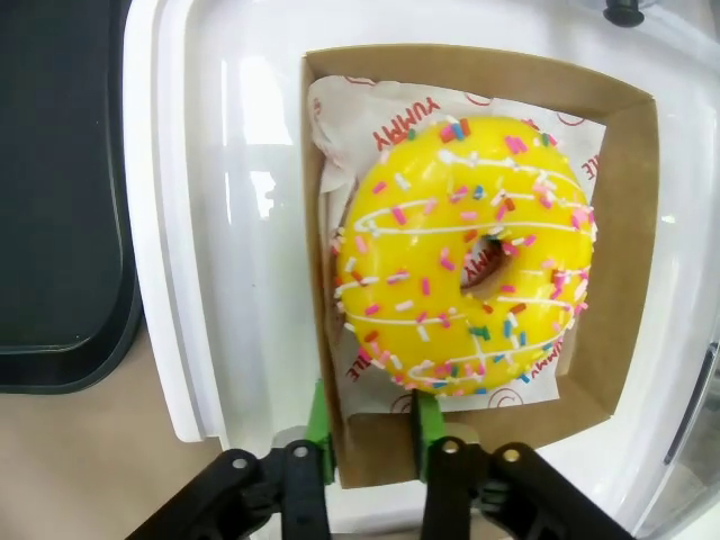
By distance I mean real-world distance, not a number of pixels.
### Could you work out the distance between the point at (482, 260) and the point at (146, 153)?
113 mm.

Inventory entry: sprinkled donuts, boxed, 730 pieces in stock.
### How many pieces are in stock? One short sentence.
There are 730 pieces in stock.

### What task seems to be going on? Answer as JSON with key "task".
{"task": "moving a boxed donut into or out of a white bin"}

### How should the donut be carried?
Keep it level, icing up

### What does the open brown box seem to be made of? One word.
Cardboard

